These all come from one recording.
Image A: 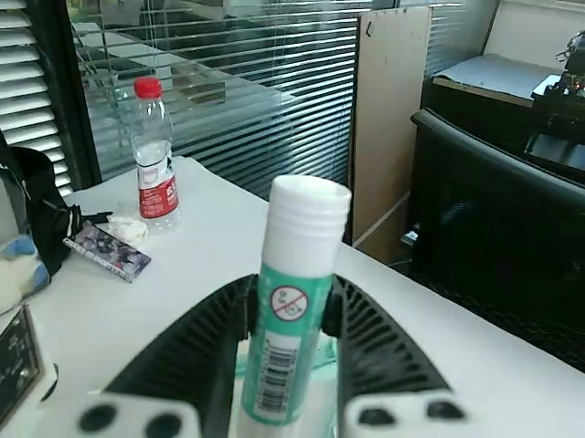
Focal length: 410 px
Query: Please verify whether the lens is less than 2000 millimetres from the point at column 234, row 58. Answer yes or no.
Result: yes
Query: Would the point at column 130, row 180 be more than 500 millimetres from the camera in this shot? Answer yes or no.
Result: yes
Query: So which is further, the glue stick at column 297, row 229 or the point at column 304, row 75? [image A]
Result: the point at column 304, row 75
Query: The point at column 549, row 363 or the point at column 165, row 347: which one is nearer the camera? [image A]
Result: the point at column 165, row 347
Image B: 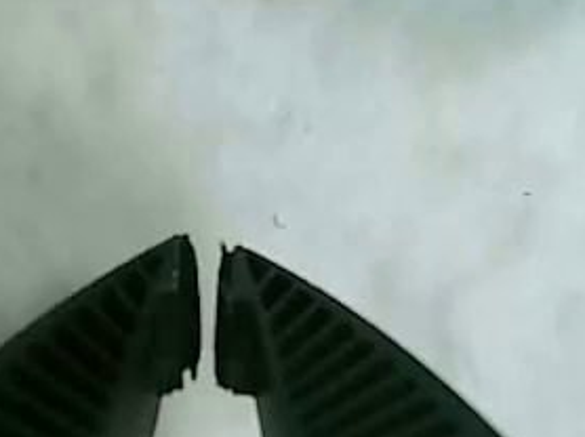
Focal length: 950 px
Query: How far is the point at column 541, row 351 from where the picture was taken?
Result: approximately 153 millimetres
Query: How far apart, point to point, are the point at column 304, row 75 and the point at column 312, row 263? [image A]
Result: approximately 1024 millimetres
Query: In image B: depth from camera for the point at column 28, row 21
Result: approximately 143 millimetres
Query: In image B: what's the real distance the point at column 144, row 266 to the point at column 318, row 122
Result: approximately 37 millimetres
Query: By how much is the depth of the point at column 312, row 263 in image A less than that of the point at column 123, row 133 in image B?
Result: 25 millimetres
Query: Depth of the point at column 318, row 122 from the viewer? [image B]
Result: approximately 147 millimetres
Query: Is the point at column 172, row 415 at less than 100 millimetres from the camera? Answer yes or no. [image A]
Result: yes
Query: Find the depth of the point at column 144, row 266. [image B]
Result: approximately 129 millimetres
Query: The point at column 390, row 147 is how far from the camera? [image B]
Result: approximately 149 millimetres
